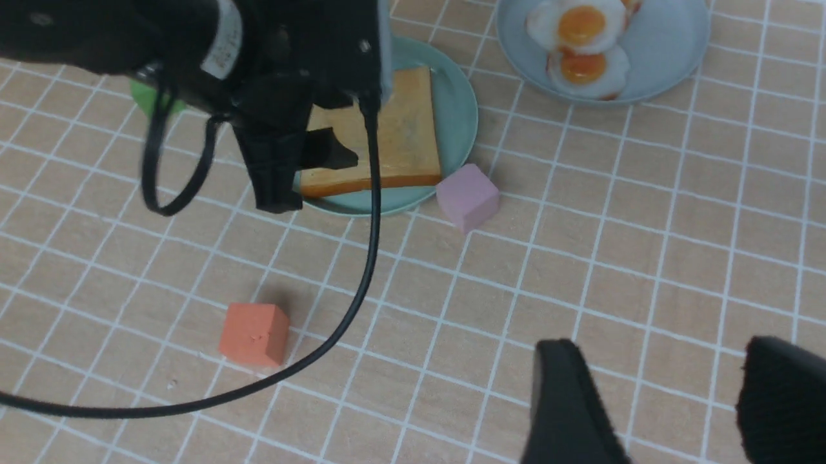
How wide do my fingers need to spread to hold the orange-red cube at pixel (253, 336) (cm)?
4.7

